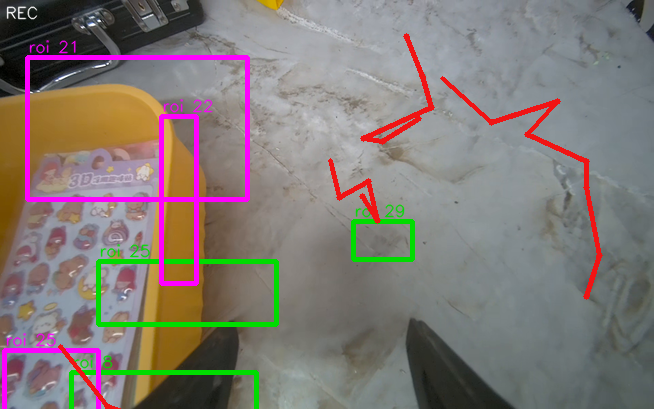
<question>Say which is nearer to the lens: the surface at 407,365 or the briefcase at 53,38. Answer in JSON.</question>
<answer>{"result": "surface at 407,365"}</answer>
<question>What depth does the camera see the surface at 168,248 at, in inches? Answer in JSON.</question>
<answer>{"result_in": 4.7}</answer>
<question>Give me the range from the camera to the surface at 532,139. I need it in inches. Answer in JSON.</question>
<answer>{"result_in": 7.7}</answer>
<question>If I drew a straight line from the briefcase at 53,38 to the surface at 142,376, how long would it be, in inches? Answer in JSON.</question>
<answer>{"result_in": 11.9}</answer>
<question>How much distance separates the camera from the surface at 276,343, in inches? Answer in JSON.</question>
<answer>{"result_in": 6.2}</answer>
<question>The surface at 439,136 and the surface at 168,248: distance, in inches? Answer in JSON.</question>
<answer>{"result_in": 8.5}</answer>
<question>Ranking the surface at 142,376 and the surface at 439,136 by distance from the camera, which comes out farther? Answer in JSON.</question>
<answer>{"result": "surface at 439,136"}</answer>
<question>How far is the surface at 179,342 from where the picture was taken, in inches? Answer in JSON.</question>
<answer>{"result_in": 4.9}</answer>
